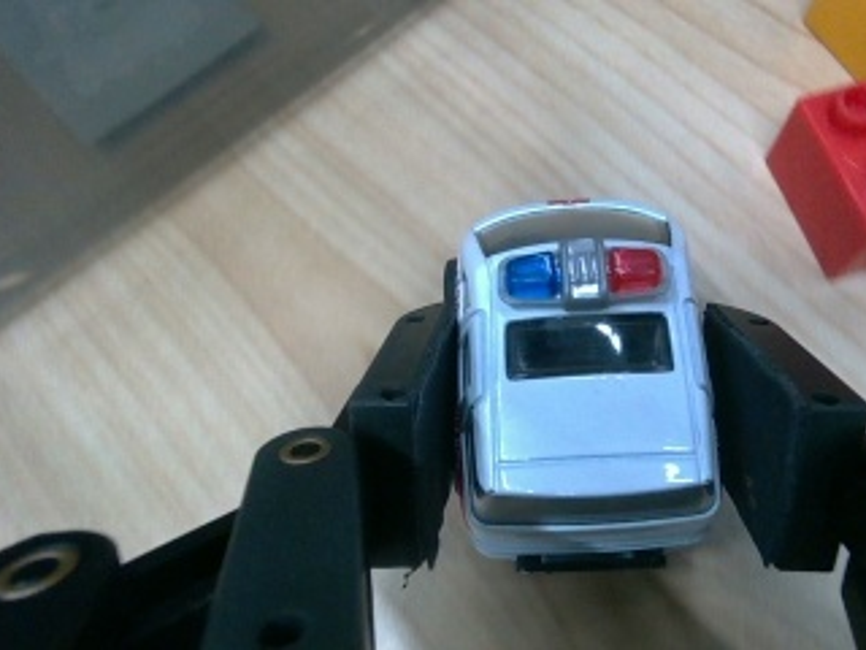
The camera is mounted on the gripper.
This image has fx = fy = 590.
Input: Tell me the width of the small white toy police car located at 588,442 in the real world. In meters, please. Leave out the unit.
Output: 0.032
Input: How long is the small white toy police car located at 588,442 in actual size in meters? Leave out the unit.
Output: 0.050
Input: Work out how far the small white toy police car located at 588,442 is from the camera's viewpoint. In meters, please. Leave out the unit.
Output: 0.072
